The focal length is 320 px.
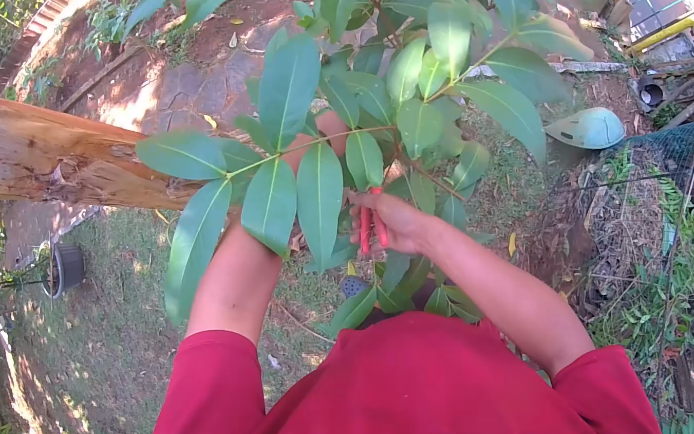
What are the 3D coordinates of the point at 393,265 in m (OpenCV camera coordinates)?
(0.075, 0.079, 0.509)

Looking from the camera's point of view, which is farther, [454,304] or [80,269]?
[80,269]

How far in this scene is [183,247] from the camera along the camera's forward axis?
32.3 cm

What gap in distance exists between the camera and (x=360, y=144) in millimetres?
363

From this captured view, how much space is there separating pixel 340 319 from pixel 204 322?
1.542 feet

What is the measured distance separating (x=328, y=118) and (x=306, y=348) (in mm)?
1334

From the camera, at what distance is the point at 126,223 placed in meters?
1.598

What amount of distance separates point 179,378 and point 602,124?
1664 mm

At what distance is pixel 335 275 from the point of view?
147.3 centimetres

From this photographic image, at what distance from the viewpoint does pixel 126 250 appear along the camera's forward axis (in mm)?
1612

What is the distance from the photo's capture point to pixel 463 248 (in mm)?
390

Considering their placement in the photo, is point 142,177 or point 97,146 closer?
point 97,146

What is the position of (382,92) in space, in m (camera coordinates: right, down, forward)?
(0.048, -0.177, 0.419)

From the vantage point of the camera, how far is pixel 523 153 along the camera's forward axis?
55.51 inches

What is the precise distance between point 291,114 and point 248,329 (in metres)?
0.226

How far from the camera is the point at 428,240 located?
41.4 centimetres

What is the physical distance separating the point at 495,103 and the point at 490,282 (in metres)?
0.220

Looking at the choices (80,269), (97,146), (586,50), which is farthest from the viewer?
(80,269)

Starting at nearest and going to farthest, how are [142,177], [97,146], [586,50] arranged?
[586,50]
[97,146]
[142,177]

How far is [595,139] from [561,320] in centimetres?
129.0

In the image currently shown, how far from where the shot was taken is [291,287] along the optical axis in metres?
1.490

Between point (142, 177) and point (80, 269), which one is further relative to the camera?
point (80, 269)

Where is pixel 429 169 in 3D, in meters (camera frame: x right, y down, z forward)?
(0.132, -0.078, 0.496)
